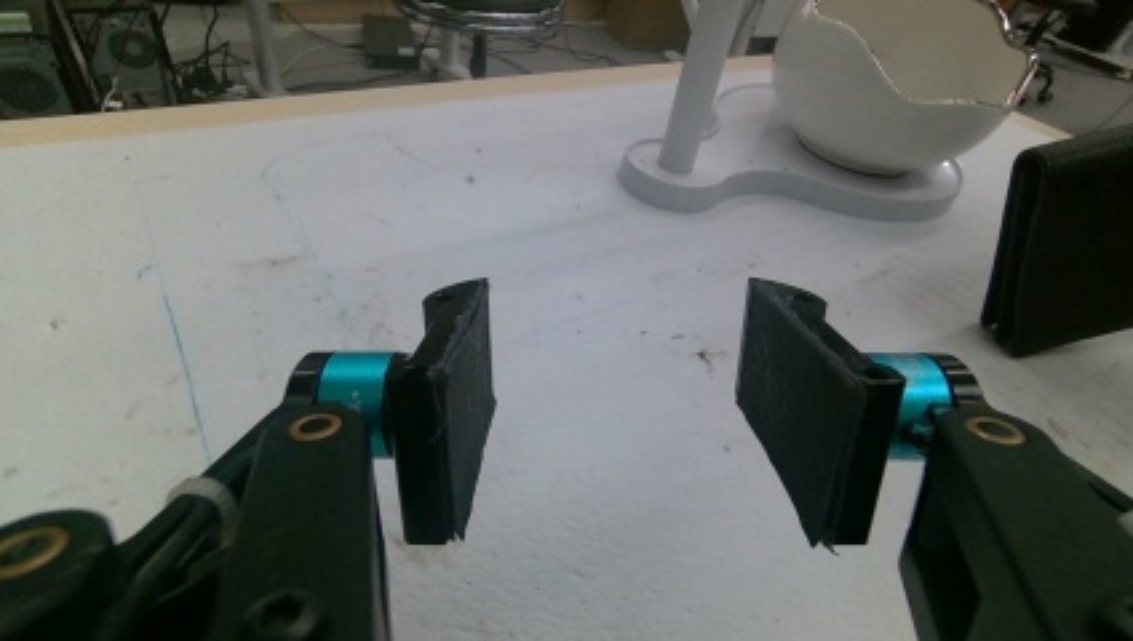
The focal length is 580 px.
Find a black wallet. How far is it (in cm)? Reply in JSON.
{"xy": [1070, 241], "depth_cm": 24.1}
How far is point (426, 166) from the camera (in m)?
0.306
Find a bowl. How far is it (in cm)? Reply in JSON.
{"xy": [893, 102], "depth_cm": 29.9}
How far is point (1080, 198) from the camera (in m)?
0.235
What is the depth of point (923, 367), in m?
0.082
